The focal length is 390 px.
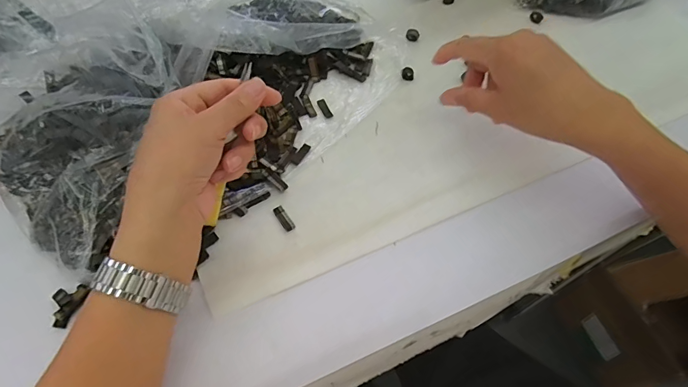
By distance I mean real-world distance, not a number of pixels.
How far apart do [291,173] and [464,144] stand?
0.187 m

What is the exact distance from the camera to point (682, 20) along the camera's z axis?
0.535 metres

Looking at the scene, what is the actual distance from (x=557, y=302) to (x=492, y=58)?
2.900 ft

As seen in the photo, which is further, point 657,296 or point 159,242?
point 657,296

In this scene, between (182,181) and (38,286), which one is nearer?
(182,181)

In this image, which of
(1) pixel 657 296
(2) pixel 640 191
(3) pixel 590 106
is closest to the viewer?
(3) pixel 590 106

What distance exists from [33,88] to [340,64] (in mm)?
350

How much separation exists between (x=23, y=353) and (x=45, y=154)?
179 millimetres

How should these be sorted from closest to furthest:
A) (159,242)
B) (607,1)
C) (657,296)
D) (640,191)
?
(159,242), (640,191), (607,1), (657,296)

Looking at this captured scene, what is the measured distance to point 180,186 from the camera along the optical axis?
265 millimetres

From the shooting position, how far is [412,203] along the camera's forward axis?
0.386 meters

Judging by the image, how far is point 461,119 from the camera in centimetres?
42.7

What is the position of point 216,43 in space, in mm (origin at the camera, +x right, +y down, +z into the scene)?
(-134, -157, 413)

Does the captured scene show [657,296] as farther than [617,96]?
Yes

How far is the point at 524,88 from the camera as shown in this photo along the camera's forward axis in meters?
0.327

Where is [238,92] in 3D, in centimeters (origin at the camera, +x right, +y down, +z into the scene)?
(-8.4, -8.0, 31.1)

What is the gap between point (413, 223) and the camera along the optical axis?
0.374 m

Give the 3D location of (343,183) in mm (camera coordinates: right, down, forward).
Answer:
(-1, -10, 394)

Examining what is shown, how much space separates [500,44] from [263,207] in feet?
0.845

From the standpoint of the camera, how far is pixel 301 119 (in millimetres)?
448

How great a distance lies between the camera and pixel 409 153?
0.417 meters

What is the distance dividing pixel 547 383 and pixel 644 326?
1.162 feet

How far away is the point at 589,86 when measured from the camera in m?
0.316
